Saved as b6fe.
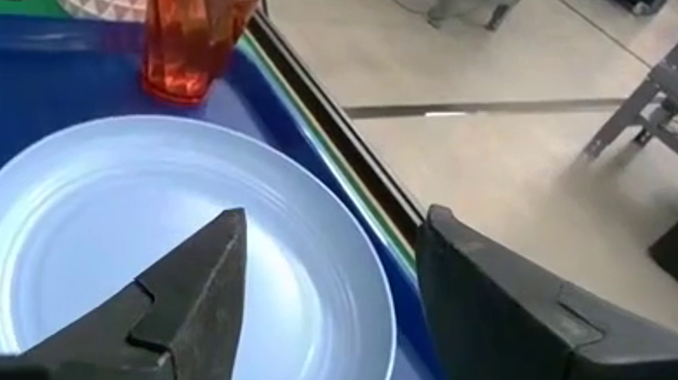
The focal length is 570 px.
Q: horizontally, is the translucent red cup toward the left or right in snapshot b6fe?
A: Left
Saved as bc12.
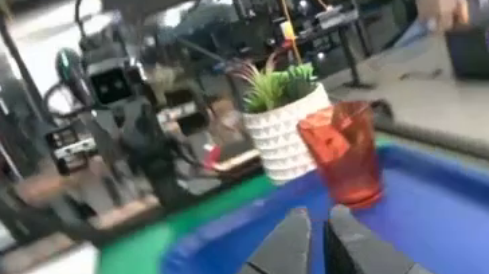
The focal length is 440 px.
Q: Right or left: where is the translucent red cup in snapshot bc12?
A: Right
